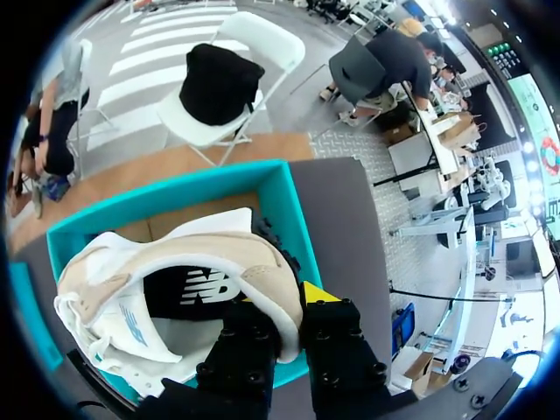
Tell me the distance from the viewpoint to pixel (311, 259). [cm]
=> 22.1 cm
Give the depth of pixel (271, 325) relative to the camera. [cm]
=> 7.4 cm
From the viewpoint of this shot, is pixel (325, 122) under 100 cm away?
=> No
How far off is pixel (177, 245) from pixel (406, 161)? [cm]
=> 217.2 cm
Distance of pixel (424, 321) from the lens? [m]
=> 1.983 m
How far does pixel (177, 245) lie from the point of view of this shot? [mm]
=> 74 mm
